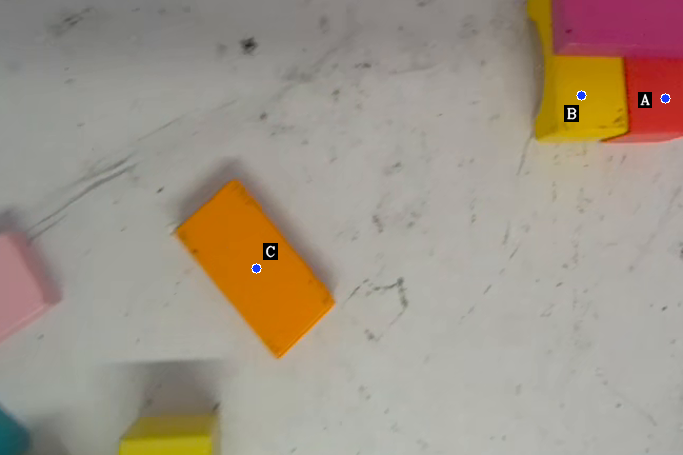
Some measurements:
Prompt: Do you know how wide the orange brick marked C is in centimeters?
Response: 3.0 cm.

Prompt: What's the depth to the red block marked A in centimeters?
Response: 27.7 cm.

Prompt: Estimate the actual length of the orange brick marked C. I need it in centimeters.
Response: 5.9 cm.

